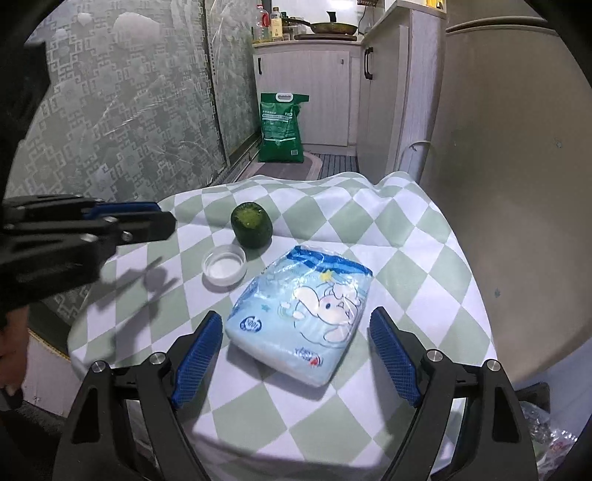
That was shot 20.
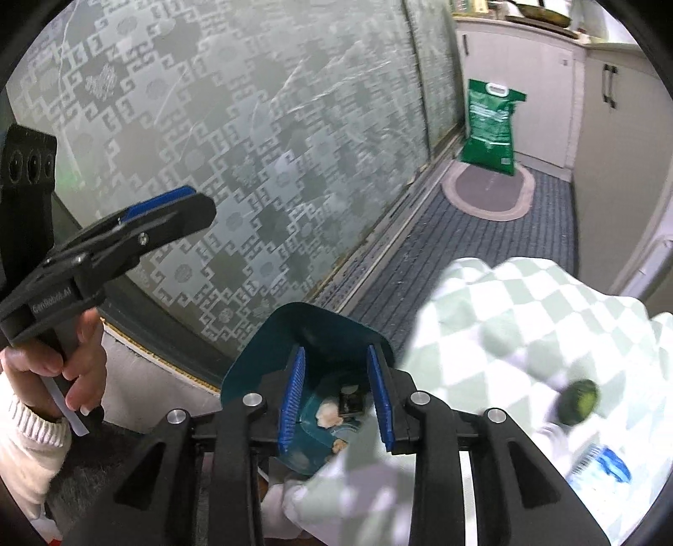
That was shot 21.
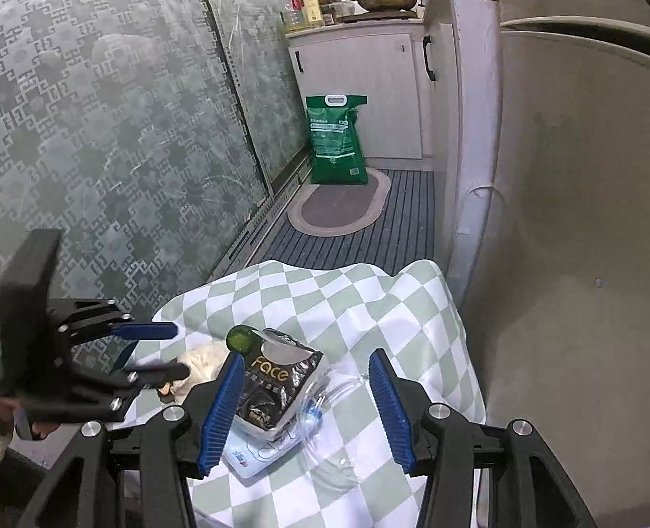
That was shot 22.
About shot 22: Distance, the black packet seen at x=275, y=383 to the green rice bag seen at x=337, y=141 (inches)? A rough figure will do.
Roughly 48 inches
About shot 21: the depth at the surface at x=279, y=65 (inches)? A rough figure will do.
Roughly 11 inches
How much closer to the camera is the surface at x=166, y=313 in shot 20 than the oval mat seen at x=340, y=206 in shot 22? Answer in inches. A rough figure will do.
42 inches
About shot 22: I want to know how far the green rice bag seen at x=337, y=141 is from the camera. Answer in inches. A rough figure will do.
Roughly 48 inches
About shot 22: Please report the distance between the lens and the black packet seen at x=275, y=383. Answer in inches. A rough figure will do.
Roughly 7 inches
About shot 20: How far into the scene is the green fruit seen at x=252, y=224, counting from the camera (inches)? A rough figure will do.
Roughly 6 inches
